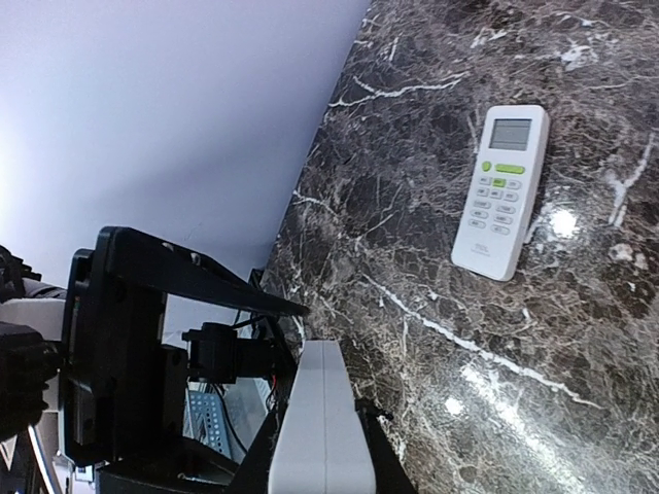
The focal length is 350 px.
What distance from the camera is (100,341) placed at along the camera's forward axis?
0.119m

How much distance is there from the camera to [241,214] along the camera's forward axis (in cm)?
63.5

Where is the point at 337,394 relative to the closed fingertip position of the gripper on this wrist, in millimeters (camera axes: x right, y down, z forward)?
(5, -8, 6)

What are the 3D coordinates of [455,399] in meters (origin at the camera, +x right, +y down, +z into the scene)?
(0.112, 0.125, 0.258)

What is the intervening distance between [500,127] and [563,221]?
9.2cm

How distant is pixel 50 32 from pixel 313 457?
2.088ft

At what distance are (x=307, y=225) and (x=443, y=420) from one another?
0.352 metres

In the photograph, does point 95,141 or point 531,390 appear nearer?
point 531,390

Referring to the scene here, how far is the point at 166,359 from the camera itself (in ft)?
0.521

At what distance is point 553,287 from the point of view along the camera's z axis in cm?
20.7

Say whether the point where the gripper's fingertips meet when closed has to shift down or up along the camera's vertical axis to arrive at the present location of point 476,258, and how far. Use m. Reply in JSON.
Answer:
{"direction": "up", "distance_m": 0.043}

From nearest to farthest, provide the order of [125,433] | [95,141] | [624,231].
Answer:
[125,433], [624,231], [95,141]

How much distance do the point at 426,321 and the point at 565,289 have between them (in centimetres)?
13.3

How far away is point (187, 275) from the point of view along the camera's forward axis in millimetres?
123

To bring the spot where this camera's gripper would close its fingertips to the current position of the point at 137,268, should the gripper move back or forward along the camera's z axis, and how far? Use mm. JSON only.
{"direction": "forward", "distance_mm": 28}

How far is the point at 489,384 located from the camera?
234mm

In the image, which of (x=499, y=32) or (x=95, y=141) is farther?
(x=95, y=141)

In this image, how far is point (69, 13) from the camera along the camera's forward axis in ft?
1.196

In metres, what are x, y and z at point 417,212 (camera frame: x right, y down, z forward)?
(0.097, -0.035, 0.340)

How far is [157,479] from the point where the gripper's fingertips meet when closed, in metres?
0.084

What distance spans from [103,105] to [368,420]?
58.1 centimetres

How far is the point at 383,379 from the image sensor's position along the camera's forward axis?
336mm

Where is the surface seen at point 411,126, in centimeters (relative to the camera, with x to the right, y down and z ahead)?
(10.2, -13.5, 36.8)

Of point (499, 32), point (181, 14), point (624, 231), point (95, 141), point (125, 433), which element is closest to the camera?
point (125, 433)

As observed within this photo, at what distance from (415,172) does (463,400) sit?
226 millimetres

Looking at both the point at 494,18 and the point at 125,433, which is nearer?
the point at 125,433

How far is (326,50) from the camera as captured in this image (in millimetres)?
547
